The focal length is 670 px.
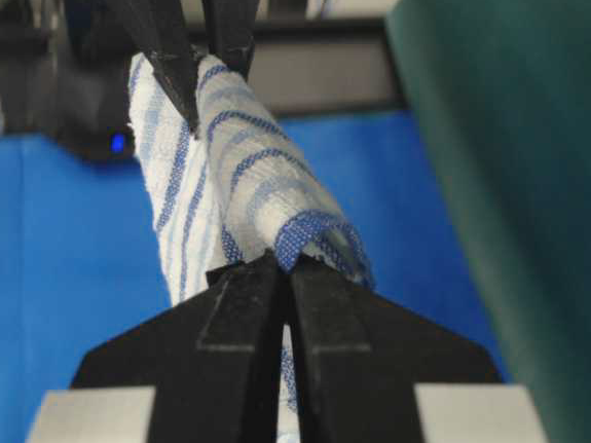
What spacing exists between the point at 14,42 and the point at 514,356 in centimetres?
59.4

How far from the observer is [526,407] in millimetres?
76

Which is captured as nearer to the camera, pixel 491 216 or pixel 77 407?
pixel 77 407

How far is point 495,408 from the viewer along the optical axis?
7.7 centimetres

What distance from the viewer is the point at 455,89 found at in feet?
2.134

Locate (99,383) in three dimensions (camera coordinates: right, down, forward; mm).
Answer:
(-23, 19, 79)

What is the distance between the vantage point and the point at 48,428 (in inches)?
3.01

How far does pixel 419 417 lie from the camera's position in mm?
77

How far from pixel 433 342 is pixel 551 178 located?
0.479m

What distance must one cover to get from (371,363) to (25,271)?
0.556 metres

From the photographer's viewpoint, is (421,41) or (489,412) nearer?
(489,412)

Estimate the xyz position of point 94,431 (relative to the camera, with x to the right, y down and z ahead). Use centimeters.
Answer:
(-2.3, 2.4, 7.6)

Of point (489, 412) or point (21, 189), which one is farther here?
point (21, 189)

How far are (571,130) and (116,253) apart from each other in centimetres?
39.2

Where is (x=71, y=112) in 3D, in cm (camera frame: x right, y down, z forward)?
(-21.6, -10.5, 64.3)

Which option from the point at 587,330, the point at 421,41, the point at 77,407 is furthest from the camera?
the point at 421,41

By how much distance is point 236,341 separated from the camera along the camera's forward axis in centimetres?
9.2

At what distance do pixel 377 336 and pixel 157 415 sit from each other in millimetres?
32

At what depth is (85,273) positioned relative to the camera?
58.6 cm

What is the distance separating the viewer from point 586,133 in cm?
48.7

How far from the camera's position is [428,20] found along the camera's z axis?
68.9 centimetres

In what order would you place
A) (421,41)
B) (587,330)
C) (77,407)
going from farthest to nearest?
(421,41)
(587,330)
(77,407)

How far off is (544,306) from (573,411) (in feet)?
0.279
